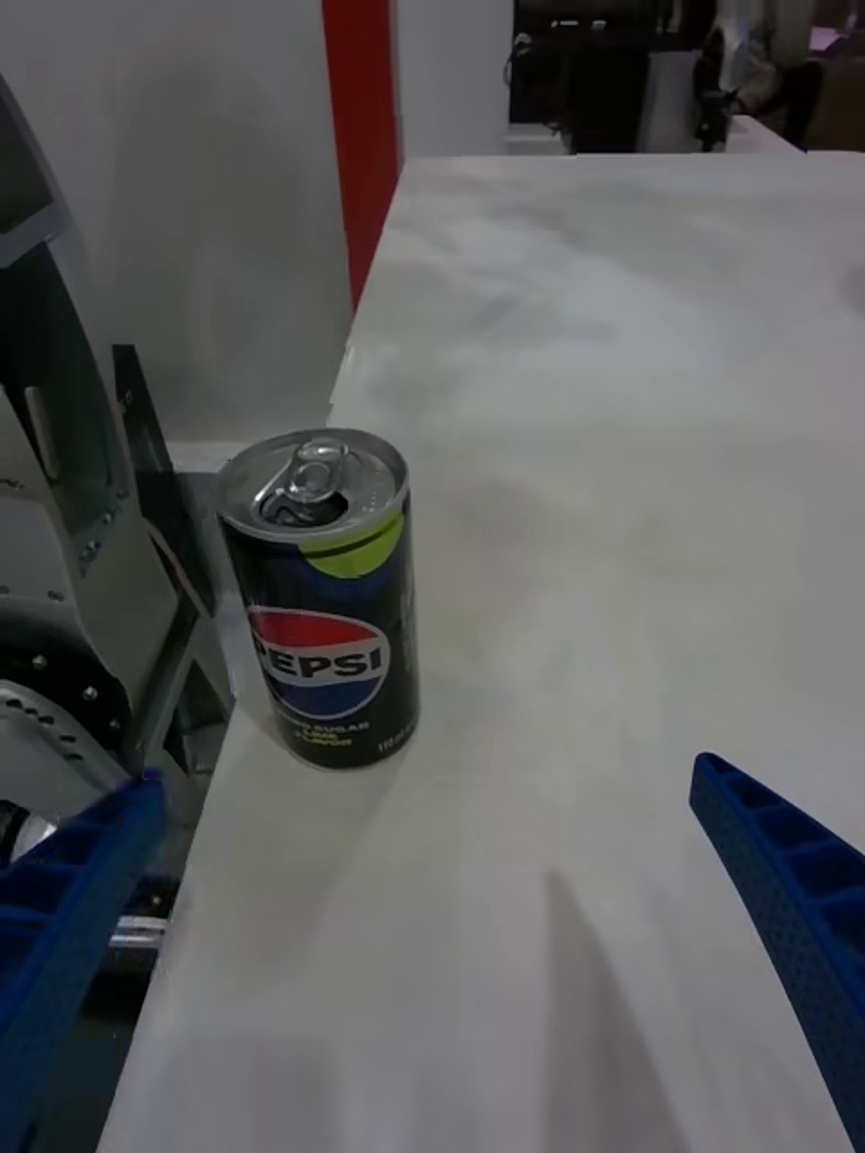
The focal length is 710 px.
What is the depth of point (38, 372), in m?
0.399
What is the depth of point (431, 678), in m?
0.263
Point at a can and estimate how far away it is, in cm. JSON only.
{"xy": [319, 550], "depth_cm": 17.1}
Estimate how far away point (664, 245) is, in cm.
63.7
